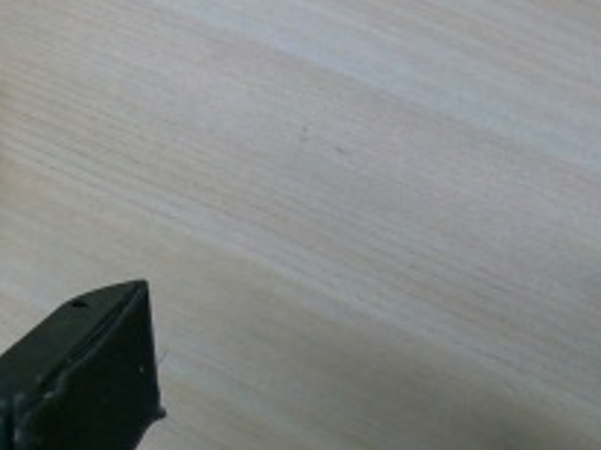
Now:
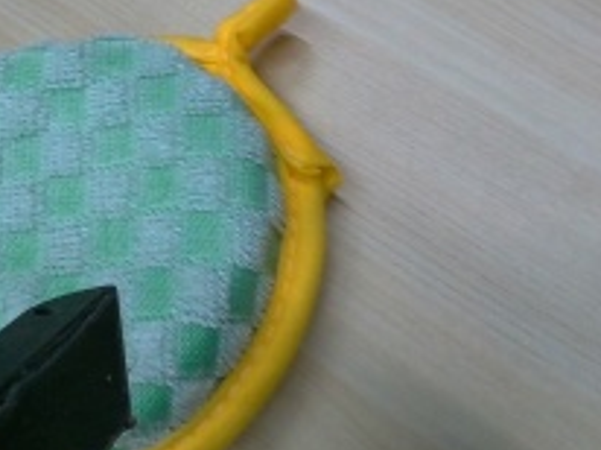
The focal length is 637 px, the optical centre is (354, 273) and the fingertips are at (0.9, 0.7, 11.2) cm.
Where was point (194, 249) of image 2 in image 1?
out of view
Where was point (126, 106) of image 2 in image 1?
out of view
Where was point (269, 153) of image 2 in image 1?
out of view
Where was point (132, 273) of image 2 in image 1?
out of view
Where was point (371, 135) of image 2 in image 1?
[9, 39]
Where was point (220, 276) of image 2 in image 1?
out of view
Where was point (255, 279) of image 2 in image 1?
out of view
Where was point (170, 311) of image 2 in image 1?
out of view
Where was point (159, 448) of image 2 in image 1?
out of view
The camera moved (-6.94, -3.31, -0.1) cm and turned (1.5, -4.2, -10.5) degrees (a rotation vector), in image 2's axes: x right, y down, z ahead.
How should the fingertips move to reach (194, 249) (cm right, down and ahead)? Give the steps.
Same point in image 1: out of view, so can't triangulate
Depth ≈ 13.3 cm
Right of the camera = (x − centre x) × depth / focal length = (194 − 354) × 13.3 / 637 = -3.3 cm
Down from the camera = (y − centre y) × depth / focal length = (249 − 273) × 13.3 / 637 = -0.5 cm
From the fingertips = (right, down, depth) − fingertips = (-3.3, -0.5, 13.3) − (0.9, 0.7, 11.2) = (-4.2, -1.2, 2.1) cm
Between the fingers? no
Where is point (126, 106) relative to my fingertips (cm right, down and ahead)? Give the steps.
Same point in image 1: out of view, so can't triangulate
Depth ≈ 14.4 cm
Right of the camera = (x − centre x) × depth / focal length = (126 − 354) × 14.4 / 637 = -5.2 cm
Down from the camera = (y − centre y) × depth / focal length = (106 − 273) × 14.4 / 637 = -3.8 cm
From the fingertips = (right, down, depth) − fingertips = (-5.2, -3.8, 14.4) − (0.9, 0.7, 11.2) = (-6.1, -4.5, 3.2) cm
Between the fingers? no
